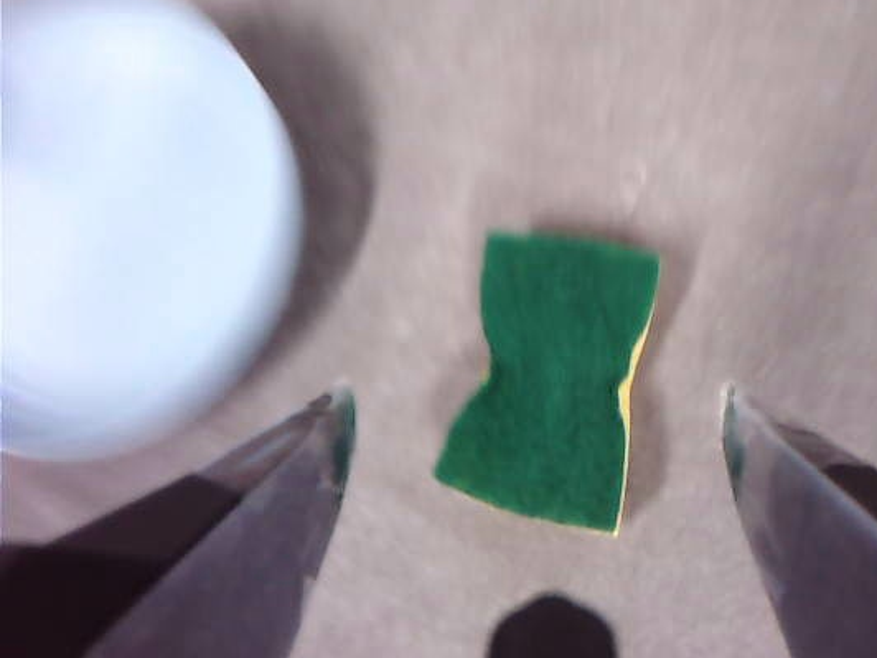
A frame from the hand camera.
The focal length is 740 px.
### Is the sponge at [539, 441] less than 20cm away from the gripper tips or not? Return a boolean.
True

